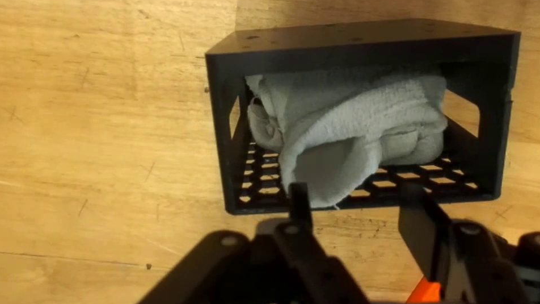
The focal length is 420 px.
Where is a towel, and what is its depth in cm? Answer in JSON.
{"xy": [359, 117], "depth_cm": 20.5}
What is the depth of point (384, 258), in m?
0.37
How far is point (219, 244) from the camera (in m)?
0.12
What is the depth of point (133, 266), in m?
0.37
